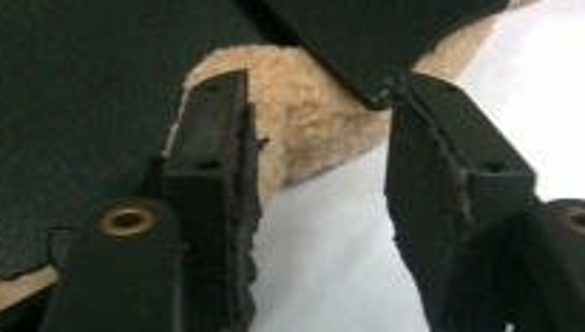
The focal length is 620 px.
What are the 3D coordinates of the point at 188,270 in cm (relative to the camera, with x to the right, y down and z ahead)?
(-1.3, 1.3, 8.0)

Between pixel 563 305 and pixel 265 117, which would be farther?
pixel 265 117

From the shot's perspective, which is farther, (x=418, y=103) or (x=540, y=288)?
(x=418, y=103)

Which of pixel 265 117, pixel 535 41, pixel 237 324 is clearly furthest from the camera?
pixel 535 41

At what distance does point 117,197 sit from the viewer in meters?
0.12

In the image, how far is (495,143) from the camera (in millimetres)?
83

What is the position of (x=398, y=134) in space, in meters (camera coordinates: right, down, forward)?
(0.017, -0.005, 0.099)

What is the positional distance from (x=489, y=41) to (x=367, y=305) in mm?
90

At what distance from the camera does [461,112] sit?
92 millimetres

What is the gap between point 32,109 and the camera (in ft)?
0.42

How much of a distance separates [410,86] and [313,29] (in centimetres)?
4.6

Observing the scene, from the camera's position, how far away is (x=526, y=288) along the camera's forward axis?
77 mm

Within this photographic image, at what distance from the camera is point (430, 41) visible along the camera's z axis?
5.46 inches

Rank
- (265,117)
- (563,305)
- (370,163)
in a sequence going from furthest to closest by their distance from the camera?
(370,163) > (265,117) > (563,305)

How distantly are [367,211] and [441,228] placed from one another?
0.227 feet

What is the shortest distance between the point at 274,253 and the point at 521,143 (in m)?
0.07

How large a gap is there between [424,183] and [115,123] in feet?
0.23

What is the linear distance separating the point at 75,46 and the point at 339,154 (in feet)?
0.22

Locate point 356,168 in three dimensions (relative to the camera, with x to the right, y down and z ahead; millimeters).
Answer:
(16, 0, 158)

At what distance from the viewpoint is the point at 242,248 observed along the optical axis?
0.09 m

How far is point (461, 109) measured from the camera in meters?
0.09

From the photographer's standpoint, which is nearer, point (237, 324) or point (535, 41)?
point (237, 324)

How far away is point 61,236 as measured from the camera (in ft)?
0.38
